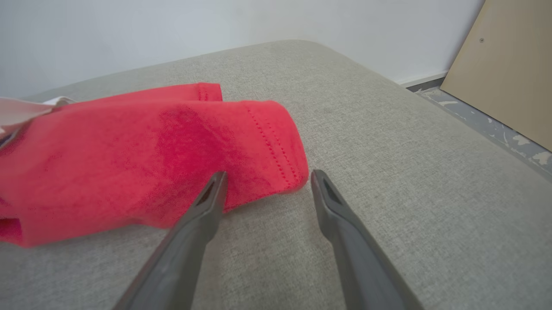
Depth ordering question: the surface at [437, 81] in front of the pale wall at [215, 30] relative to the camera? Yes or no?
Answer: No.
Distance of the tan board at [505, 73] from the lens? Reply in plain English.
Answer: 69.3cm from the camera.
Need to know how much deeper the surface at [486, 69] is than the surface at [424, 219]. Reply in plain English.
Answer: By about 62.5cm.
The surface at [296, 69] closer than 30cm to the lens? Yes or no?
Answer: Yes.
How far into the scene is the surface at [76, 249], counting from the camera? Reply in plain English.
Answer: It's roughly 10.1cm from the lens.
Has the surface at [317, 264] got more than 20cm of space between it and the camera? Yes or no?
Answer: No.
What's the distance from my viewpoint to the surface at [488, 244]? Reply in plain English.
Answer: 11.1cm or so.
